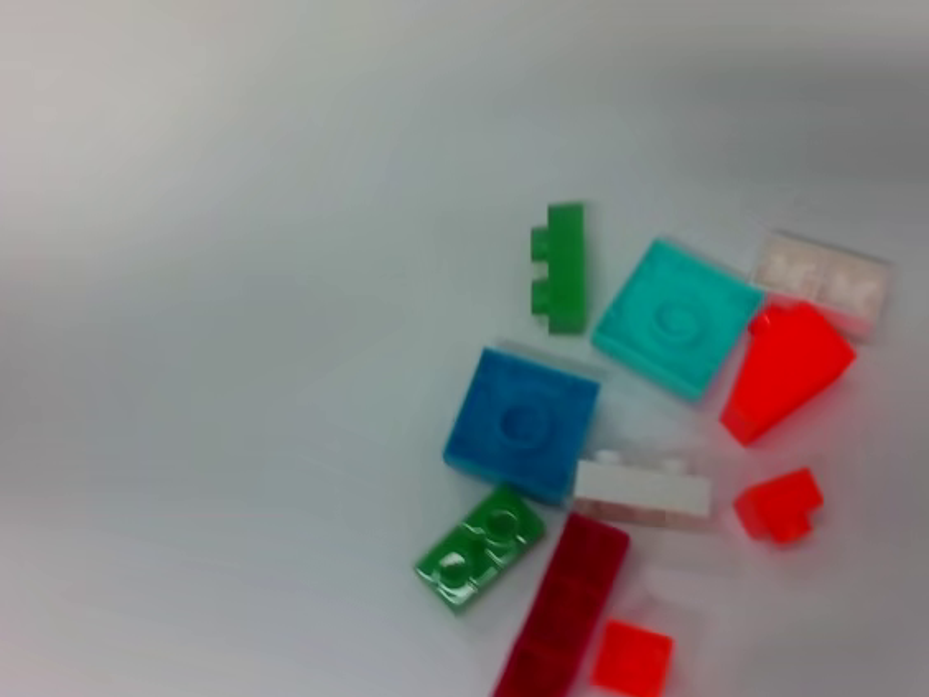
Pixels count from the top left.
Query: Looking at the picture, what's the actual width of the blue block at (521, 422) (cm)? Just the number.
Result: 3.2
